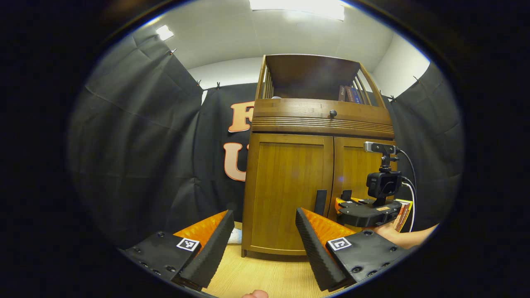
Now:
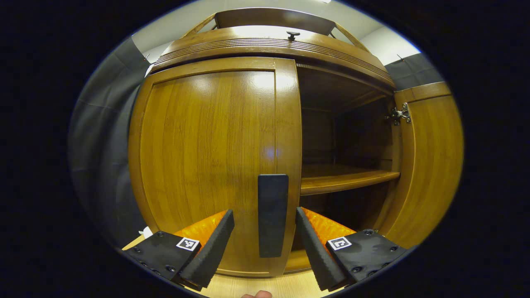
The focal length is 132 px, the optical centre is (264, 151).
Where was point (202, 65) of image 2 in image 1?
[290, 138]
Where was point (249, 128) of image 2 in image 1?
[314, 172]
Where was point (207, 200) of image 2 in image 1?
[293, 201]
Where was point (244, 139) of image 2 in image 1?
[311, 177]
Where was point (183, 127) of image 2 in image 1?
[285, 170]
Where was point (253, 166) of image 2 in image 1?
[314, 187]
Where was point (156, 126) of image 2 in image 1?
[268, 168]
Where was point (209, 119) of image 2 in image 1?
[298, 168]
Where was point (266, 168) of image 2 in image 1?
[319, 188]
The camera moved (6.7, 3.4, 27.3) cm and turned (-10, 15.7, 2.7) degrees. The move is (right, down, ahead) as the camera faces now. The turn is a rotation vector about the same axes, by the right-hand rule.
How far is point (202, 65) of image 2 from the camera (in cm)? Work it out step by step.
Same point in image 1: (290, 138)
Lens distortion: too large to triangulate
Depth by eye ≈ 15.7 cm
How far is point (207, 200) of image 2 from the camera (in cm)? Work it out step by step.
Same point in image 1: (293, 201)
Lens distortion: too large to triangulate
Depth by eye ≈ 16.2 cm
